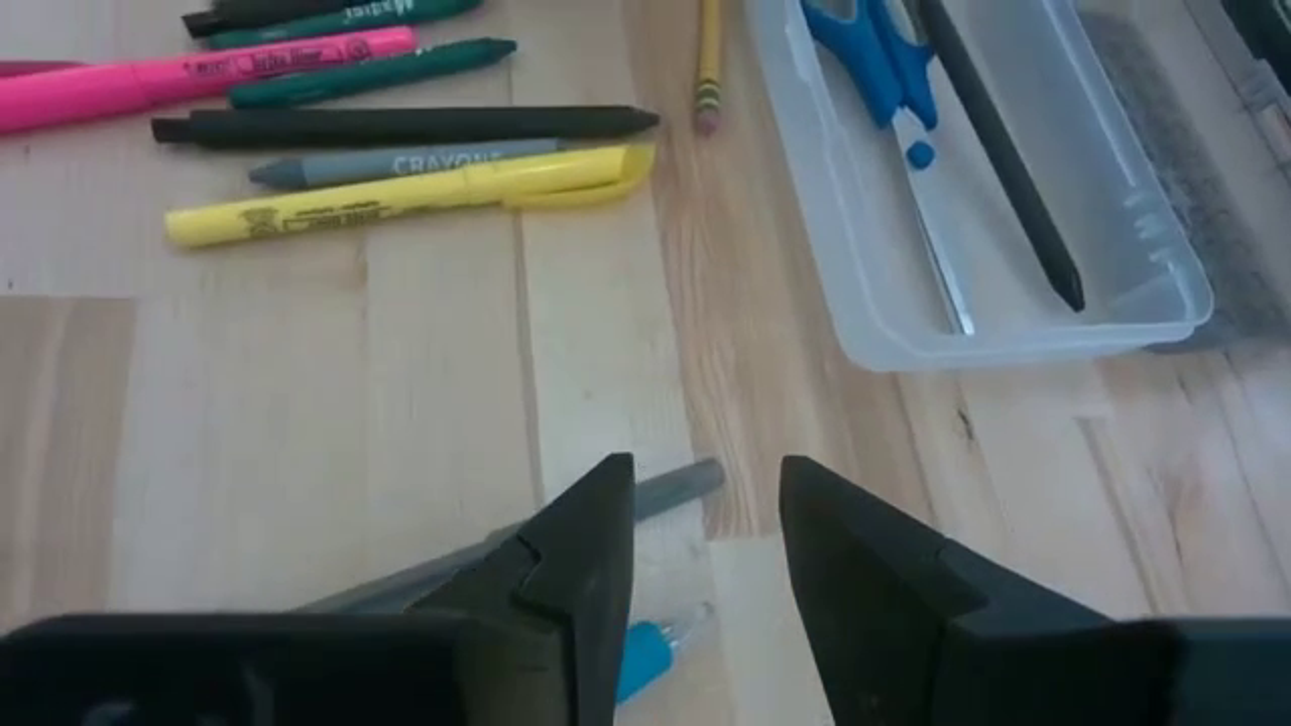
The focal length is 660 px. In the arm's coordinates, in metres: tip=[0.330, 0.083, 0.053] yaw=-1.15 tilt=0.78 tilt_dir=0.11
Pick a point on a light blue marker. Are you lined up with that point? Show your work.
Light blue marker: at (650, 656)
Going straight down, the gripper lands at: (608, 534)
Error right in the picture ≈ 0.009 m
Error up in the picture ≈ -0.029 m
Picture right, in the arm's axes = (cos(yaw), sin(yaw)) = (cos(-1.15), sin(-1.15)) = (0.408, -0.913)
Picture up, in the arm's axes = (-sin(yaw), cos(yaw)) = (0.913, 0.408)
Move = error right · picture right + error up · picture up = 0.009 · (0.408, -0.913) + (-0.029) · (0.913, 0.408) = (-0.023, -0.020) m
New position = tip + move = (0.330, 0.083) + (-0.023, -0.020) = (0.307, 0.063) m
Length of the move = √((-0.023)² + (-0.020)²) = 0.030 m
Lined up (within 0.02 m)? 0.030 ≥ 0.02, so no
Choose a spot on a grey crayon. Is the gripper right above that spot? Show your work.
Grey crayon: at (666, 487)
Going straight down, the gripper lands at: (608, 534)
Error right in the picture ≈ 0.015 m
Error up in the picture ≈ 0.013 m
Picture right, in the arm's axes = (cos(yaw), sin(yaw)) = (cos(-1.15), sin(-1.15)) = (0.408, -0.913)
Picture up, in the arm's axes = (-sin(yaw), cos(yaw)) = (0.913, 0.408)
Move = error right · picture right + error up · picture up = 0.015 · (0.408, -0.913) + 0.013 · (0.913, 0.408) = (0.018, -0.008) m
New position = tip + move = (0.330, 0.083) + (0.018, -0.008) = (0.348, 0.075) m
Length of the move = √(0.018² + (-0.008)²) = 0.01970 m
Lined up (within 0.02 m)? 0.01970 < 0.02, so yes
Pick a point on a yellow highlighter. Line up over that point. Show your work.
Yellow highlighter: at (414, 196)
Going straight down, the gripper lands at: (608, 534)
Error right in the picture ≈ -0.061 m
Error up in the picture ≈ 0.090 m
Picture right, in the arm's axes = (cos(yaw), sin(yaw)) = (cos(-1.15), sin(-1.15)) = (0.408, -0.913)
Picture up, in the arm's axes = (-sin(yaw), cos(yaw)) = (0.913, 0.408)
Move = error right · picture right + error up · picture up = -0.061 · (0.408, -0.913) + 0.090 · (0.913, 0.408) = (0.057, 0.092) m
New position = tip + move = (0.330, 0.083) + (0.057, 0.092) = (0.387, 0.175) m
Length of the move = √(0.057² + 0.092²) = 0.108 m
Lined up before the move (within 0.02 m)? 0.108 ≥ 0.02, so no
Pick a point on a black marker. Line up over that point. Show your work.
Black marker: at (404, 126)
Going straight down, the gripper lands at: (608, 534)
Error right in the picture ≈ -0.067 m
Error up in the picture ≈ 0.117 m
Picture right, in the arm's axes = (cos(yaw), sin(yaw)) = (cos(-1.15), sin(-1.15)) = (0.408, -0.913)
Picture up, in the arm's axes = (-sin(yaw), cos(yaw)) = (0.913, 0.408)
Move = error right · picture right + error up · picture up = -0.067 · (0.408, -0.913) + 0.117 · (0.913, 0.408) = (0.079, 0.109) m
New position = tip + move = (0.330, 0.083) + (0.079, 0.109) = (0.409, 0.192) m
Length of the move = √(0.079² + 0.109²) = 0.135 m
Lined up before the move (within 0.02 m)? 0.135 ≥ 0.02, so no
